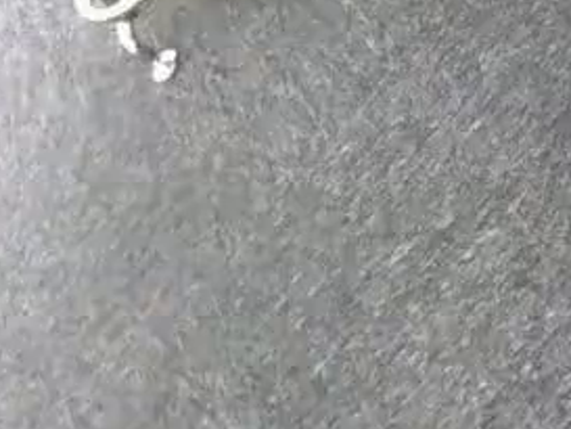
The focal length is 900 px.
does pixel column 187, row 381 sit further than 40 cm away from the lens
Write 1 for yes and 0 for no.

1

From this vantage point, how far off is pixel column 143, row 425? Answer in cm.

About 95.3 cm.

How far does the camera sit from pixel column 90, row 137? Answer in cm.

About 120.0 cm.

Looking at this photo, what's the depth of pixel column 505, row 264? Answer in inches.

About 25.9 in.

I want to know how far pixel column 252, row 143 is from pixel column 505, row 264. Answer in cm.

About 35.9 cm.

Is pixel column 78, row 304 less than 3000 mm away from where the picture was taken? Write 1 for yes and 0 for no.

1

